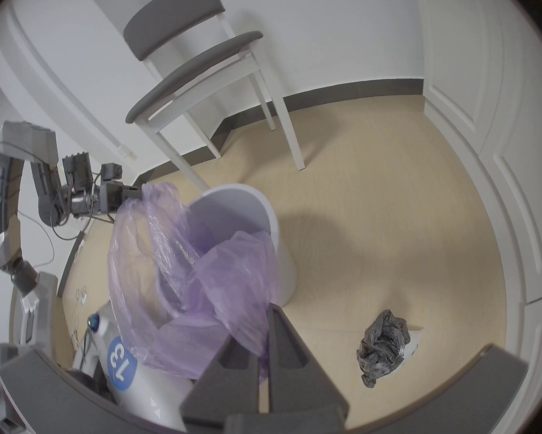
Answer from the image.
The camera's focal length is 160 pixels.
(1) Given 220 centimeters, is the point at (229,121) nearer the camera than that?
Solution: yep
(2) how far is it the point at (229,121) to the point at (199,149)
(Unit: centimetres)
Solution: 29.3
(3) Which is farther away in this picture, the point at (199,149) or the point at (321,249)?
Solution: point at (199,149)
